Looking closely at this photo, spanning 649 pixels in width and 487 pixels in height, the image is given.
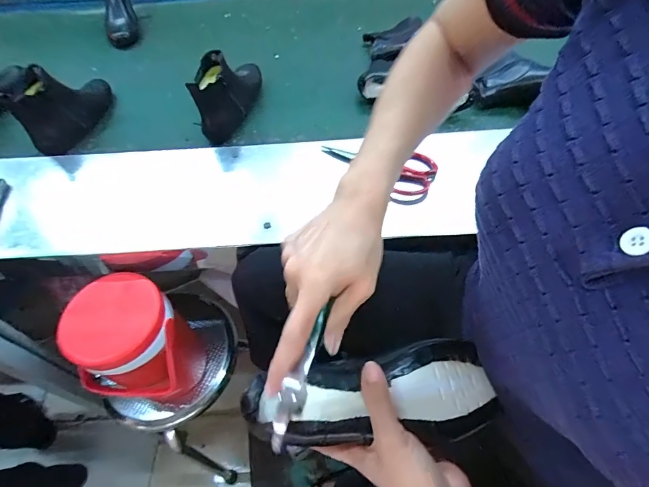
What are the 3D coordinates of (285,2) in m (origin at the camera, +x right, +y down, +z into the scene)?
(-0.118, -0.730, 1.123)

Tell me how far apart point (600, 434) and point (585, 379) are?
2.4 cm

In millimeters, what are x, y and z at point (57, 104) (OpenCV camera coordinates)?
(-498, -258, 689)

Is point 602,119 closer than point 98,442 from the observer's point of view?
Yes

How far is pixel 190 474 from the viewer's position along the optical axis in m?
1.079

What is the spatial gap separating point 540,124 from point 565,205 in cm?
4.6

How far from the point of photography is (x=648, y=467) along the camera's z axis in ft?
0.495

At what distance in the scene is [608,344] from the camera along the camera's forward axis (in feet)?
0.544

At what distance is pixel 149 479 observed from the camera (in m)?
1.034

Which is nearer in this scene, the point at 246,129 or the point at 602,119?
the point at 602,119

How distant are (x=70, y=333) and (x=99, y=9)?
107.7 centimetres

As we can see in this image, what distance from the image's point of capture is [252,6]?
1.117 meters

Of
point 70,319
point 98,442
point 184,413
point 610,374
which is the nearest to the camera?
point 610,374

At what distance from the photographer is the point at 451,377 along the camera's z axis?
1.054 ft

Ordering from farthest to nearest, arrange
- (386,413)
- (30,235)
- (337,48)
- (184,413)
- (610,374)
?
(337,48)
(184,413)
(30,235)
(386,413)
(610,374)

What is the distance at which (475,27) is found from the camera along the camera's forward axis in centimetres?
33.9

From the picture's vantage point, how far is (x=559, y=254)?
0.184 metres

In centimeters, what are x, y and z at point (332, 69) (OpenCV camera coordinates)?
(1.9, -43.7, 93.1)

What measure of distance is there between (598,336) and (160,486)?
1221 mm

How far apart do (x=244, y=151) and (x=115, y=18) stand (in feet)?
2.108

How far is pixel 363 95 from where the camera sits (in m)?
0.791

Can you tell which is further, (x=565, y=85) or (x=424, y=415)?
(x=424, y=415)

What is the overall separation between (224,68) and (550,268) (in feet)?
2.268
